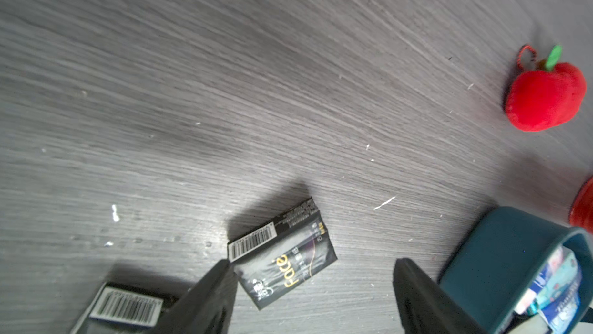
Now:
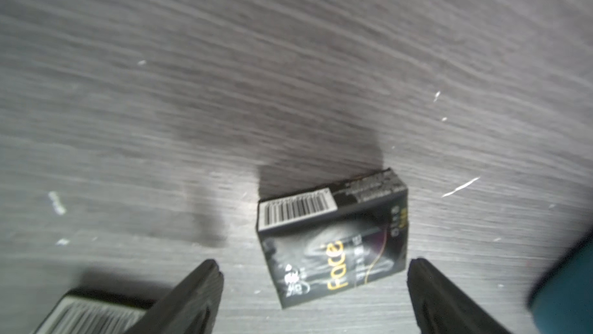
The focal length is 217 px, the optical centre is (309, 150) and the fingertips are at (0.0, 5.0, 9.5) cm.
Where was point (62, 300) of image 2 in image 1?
[104, 289]
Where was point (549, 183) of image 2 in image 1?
[437, 201]
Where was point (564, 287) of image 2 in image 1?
[456, 276]
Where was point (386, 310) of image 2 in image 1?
[339, 298]
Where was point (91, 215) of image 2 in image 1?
[136, 222]
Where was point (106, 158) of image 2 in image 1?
[159, 181]
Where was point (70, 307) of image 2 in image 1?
[111, 294]
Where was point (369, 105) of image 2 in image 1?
[329, 151]
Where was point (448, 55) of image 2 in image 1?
[372, 125]
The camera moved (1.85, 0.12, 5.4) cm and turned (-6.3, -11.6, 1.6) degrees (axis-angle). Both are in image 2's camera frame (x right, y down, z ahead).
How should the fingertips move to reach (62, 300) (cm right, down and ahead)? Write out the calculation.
Match in image 1: (104, 289)
Lens distortion: small
Corrected for the turn = (104, 289) rotated by (6.3, 11.6, -1.6) degrees = (186, 245)
Parallax in x = 186 − 62 = 124 px
Pixels from centre = 186 − 309 = -123 px
Depth = (focal length × move right − pixels from centre × move ahead) / parallax = (217 × 1.85 − (-123) × 5.4) / 124 = (401.45 − (-664.2)) / 124 = 1065.65 / 124 = 8.6 cm
Right of the camera ≈ -9.9 cm
Down from the camera ≈ 5.6 cm
Offset = (right, down, depth) − fingertips = (-9.9, 5.6, 8.6) − (0.0, 5.0, 9.5) = (-9.9, 0.6, -0.9) cm
Between the fingers? no
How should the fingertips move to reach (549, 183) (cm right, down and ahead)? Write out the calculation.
Match in image 1: (437, 201)
Lens distortion: small
Corrected for the turn = (437, 201) rotated by (6.3, 11.6, -1.6) degrees = (503, 178)
Parallax in x = 503 − 549 = -46 px
Pixels from centre = 503 − 309 = 194 px
Depth = (focal length × move right − pixels from centre × move ahead) / parallax = (217 × 1.85 − 194 × 5.4) / (-46) = (401.45 − 1047.6) / (-46) = -646.15 / (-46) = 14.0 cm
Right of the camera = (x − centre x) × depth / focal length = (549 − 309) × 14.0 / 217 = 15.5 cm
Down from the camera = (y − centre y) × depth / focal length = (183 − 150) × 14.0 / 217 = 2.1 cm
Offset = (right, down, depth) − fingertips = (15.5, 2.1, 14.0) − (0.0, 5.0, 9.5) = (15.5, -2.9, 4.5) cm
Between the fingers? no
